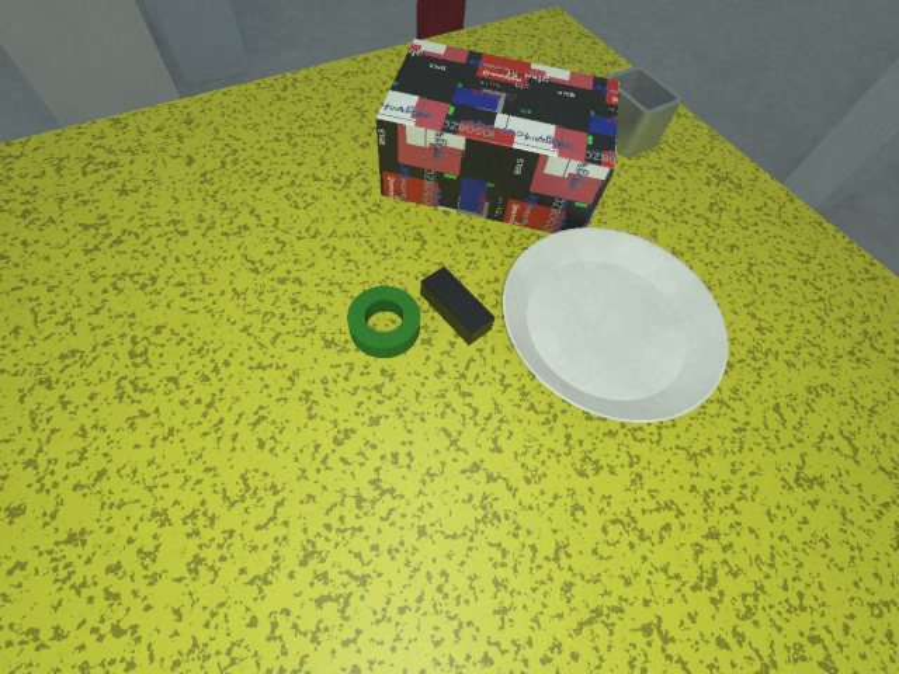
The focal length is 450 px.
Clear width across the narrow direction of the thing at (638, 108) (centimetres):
4.7 centimeters
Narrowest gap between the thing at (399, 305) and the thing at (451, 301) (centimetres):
1.5 centimeters
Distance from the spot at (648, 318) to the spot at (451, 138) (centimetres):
23.9 centimeters
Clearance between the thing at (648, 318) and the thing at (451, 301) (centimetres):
0.7 centimeters
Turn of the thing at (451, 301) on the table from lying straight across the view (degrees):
50 deg
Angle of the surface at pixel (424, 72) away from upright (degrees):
90 deg
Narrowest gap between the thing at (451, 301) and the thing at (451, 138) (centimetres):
8.8 centimeters
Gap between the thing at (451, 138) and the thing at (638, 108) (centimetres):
3.7 centimeters
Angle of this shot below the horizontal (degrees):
61 deg
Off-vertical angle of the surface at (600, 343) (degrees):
90 deg
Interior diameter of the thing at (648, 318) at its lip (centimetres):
19.2 centimeters
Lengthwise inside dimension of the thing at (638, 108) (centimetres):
6.2 centimeters
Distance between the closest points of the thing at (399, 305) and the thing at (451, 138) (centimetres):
11.9 centimeters
